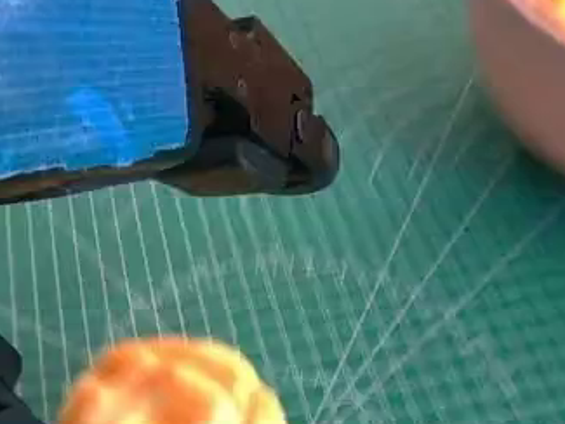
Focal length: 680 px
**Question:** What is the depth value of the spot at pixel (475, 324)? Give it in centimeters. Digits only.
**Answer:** 27.8

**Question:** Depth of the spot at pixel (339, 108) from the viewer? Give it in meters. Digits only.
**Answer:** 0.344

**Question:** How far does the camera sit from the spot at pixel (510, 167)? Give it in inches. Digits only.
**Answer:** 12.9

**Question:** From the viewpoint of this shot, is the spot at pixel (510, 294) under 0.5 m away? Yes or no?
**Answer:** yes

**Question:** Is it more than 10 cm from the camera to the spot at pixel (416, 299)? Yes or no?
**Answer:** yes

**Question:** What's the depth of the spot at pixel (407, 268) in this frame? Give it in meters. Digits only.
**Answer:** 0.291

